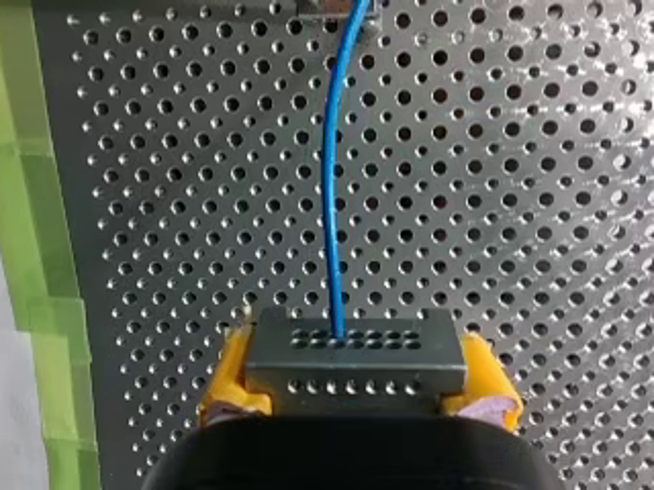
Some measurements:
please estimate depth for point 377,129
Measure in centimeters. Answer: 35.5 cm
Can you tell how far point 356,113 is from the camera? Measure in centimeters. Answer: 35.4 cm
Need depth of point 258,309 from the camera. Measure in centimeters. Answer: 39.4 cm
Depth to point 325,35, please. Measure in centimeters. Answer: 34.6 cm
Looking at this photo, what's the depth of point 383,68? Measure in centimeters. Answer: 34.6 cm
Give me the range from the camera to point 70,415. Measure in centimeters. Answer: 43.6 cm
